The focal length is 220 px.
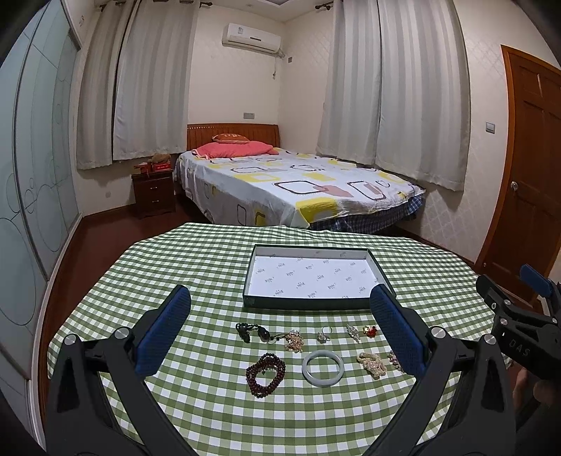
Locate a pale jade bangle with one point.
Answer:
(323,367)

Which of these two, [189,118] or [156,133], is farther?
[189,118]

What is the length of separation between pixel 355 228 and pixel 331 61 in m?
1.962

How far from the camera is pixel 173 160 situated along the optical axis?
7.348 ft

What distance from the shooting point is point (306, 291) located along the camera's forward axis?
0.472 metres

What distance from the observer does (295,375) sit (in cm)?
27.9

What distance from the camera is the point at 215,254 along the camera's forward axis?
0.591 m

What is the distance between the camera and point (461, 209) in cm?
133.0

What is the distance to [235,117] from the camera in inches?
102.17

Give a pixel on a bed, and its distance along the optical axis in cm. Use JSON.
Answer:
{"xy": [291, 189], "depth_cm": 98.4}

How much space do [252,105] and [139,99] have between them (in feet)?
5.125

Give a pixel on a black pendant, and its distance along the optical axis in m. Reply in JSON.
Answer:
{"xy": [263, 334], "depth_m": 0.343}

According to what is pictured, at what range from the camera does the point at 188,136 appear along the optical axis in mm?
2236

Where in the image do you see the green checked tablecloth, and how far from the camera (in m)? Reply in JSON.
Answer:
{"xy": [196, 267], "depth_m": 0.528}

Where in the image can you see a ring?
[324, 332]

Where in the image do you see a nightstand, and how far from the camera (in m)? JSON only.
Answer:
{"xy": [154, 191], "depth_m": 1.954}

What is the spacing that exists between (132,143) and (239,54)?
5.946 feet

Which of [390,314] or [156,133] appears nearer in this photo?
[390,314]

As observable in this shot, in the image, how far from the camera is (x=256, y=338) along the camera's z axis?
347mm

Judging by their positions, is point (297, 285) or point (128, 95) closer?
point (297, 285)

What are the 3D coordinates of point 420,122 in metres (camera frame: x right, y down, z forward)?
(1.156, -0.856, 1.362)

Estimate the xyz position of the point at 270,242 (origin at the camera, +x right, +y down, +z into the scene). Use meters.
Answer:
(-0.031, 0.049, 0.668)

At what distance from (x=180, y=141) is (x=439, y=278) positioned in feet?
8.474
